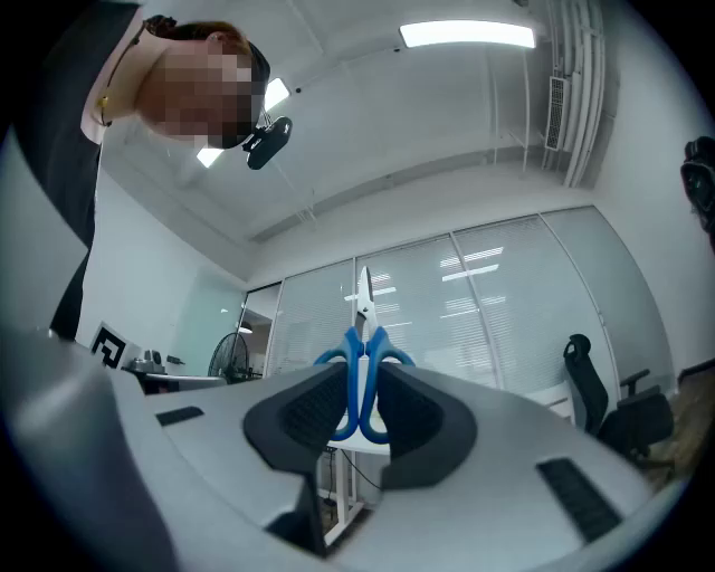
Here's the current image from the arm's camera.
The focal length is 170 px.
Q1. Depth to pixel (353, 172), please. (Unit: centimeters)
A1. 200.7 centimeters

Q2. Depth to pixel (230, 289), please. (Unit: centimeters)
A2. 224.0 centimeters

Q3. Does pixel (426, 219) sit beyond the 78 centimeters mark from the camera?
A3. yes

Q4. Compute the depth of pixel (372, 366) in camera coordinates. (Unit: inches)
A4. 4.3 inches

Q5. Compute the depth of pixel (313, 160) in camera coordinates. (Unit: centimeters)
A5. 183.6 centimeters

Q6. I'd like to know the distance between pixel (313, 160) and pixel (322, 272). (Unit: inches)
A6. 57.4 inches

